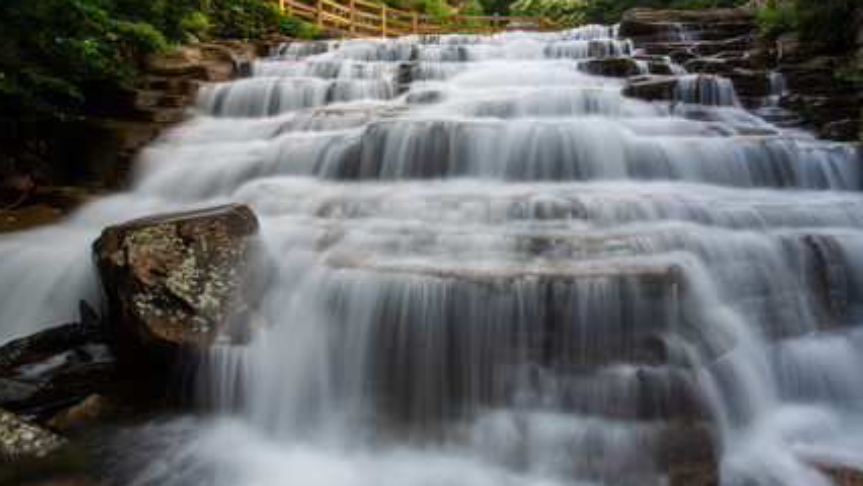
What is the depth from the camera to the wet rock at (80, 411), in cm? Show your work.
Opposite edges: (51, 429), (110, 398)
Real size across the line of sight ≈ 36.9 cm
Size in the image = √((110 − 51)² + (429 − 398)²) = 67 px
Focal length ≈ 460 px
Distance from the camera = focal length × real size ÷ size in the image = 460 × 36.9 ÷ 67 = 253.3 cm
